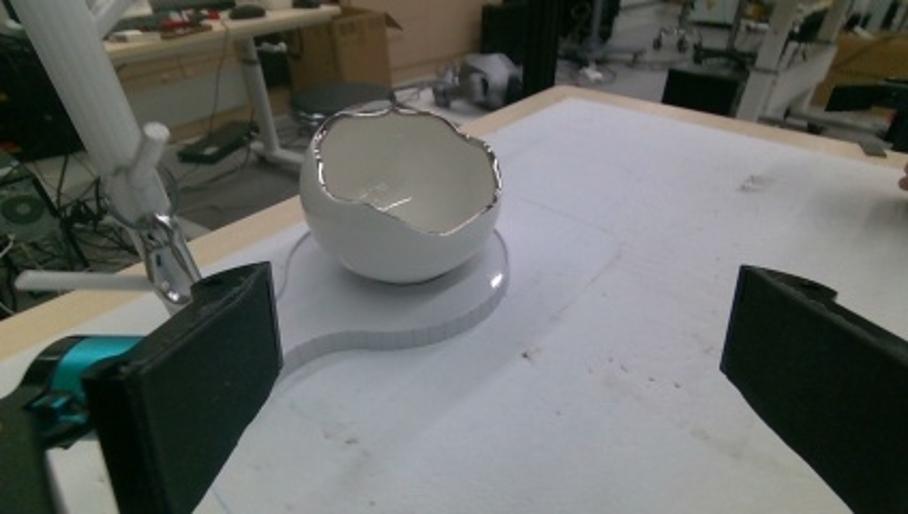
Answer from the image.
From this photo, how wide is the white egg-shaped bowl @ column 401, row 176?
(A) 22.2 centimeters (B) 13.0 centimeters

B

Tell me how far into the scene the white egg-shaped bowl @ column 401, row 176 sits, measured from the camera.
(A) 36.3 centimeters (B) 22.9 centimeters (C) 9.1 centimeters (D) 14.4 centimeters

A

